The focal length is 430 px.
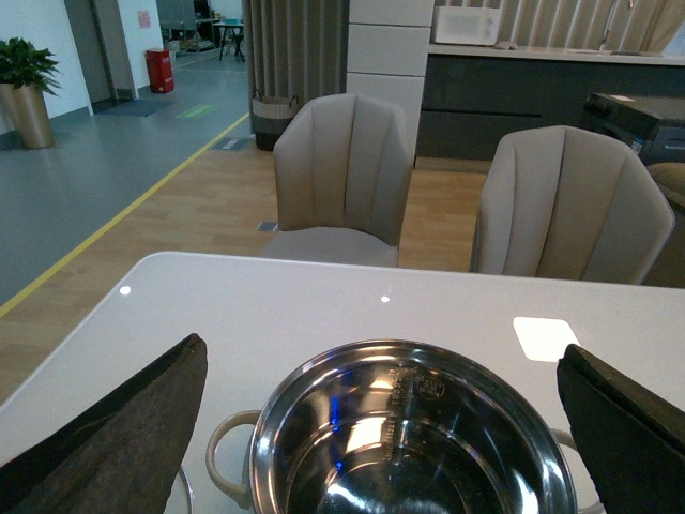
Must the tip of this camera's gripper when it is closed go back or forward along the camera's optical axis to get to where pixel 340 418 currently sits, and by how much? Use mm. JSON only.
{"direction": "forward", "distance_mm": 308}

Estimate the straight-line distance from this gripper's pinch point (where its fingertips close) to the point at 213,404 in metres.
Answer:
0.49

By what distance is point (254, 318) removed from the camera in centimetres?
68.9

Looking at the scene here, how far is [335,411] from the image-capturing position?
0.41 meters

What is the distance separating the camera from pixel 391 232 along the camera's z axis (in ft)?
4.80

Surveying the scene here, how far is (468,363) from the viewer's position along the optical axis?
0.40 metres

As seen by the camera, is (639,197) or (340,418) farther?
(639,197)

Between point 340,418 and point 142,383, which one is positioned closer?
point 142,383

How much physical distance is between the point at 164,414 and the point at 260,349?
56.0 centimetres

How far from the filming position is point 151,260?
82.6 centimetres

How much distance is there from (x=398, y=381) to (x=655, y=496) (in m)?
0.35

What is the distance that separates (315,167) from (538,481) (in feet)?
4.13

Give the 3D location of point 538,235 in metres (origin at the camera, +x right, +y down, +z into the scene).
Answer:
(0.541, -0.077, 1.167)

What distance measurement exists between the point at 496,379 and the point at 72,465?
1.236ft

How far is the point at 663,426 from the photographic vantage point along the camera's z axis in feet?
0.24

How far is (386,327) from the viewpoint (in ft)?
2.24

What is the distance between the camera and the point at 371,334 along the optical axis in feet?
2.18

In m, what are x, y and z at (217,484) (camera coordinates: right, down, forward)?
(-0.095, 0.170, 0.325)

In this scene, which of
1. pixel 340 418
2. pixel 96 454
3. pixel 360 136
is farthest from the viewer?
pixel 360 136

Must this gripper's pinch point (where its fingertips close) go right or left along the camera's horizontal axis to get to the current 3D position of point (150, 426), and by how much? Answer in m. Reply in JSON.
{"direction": "left", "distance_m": 0.043}

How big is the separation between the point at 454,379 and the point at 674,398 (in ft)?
1.30

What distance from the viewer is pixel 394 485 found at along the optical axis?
1.324 ft

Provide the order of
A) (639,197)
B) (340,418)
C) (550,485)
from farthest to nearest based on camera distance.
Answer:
(639,197), (340,418), (550,485)

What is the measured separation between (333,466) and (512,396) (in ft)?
0.59

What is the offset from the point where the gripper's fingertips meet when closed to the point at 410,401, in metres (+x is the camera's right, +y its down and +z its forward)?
(0.058, 0.113, 0.315)

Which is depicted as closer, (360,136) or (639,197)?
(639,197)

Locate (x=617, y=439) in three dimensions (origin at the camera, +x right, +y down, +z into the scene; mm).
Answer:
(53, 34, 81)
